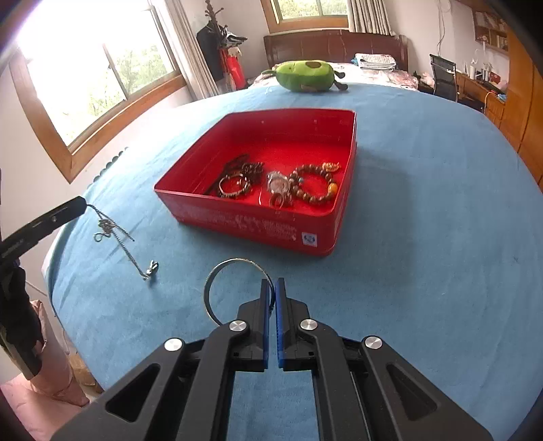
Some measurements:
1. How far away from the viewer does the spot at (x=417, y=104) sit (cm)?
39.8
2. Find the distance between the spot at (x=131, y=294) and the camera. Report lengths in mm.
247
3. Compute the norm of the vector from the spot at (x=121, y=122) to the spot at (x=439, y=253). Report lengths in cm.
187.1
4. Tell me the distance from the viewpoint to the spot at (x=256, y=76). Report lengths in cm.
212.1
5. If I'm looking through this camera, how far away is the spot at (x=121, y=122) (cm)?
113.9
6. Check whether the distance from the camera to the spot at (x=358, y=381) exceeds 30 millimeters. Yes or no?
Yes.
